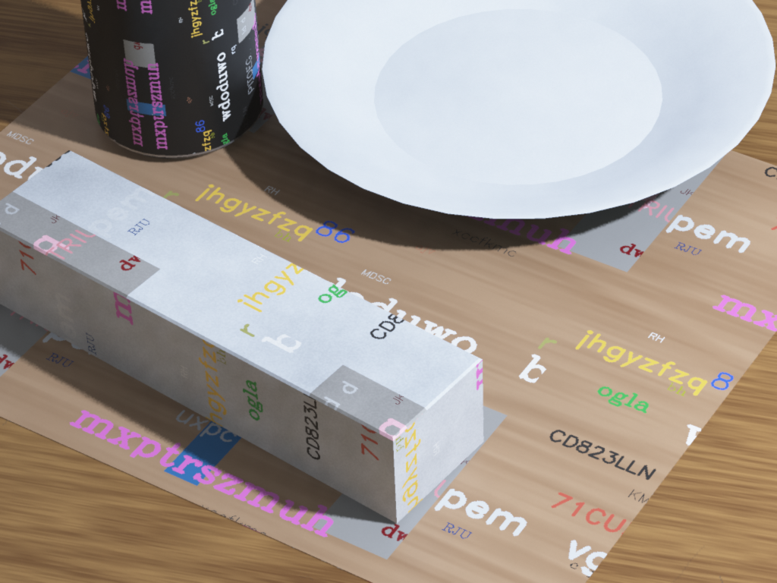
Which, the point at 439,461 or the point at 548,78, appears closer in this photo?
the point at 439,461

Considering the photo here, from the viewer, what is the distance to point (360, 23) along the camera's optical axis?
1.100 m

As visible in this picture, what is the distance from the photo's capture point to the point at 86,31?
1037mm

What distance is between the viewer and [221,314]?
0.929 meters

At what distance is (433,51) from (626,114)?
0.087 metres

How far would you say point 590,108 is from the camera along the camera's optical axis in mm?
1065

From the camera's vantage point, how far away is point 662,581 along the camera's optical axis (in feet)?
2.906

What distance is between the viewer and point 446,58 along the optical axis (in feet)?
3.585

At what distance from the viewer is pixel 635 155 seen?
1040mm

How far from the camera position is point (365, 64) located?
1087 mm

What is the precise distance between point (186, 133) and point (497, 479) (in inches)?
8.17

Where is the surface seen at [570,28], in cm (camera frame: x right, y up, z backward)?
(7.3, 10.6, -110.5)

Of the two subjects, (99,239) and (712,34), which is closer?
(99,239)

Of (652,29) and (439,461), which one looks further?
(652,29)

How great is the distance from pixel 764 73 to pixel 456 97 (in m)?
0.120

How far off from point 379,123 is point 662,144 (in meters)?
0.111

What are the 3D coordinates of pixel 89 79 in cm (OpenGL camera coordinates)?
(-12.0, 8.5, -109.7)
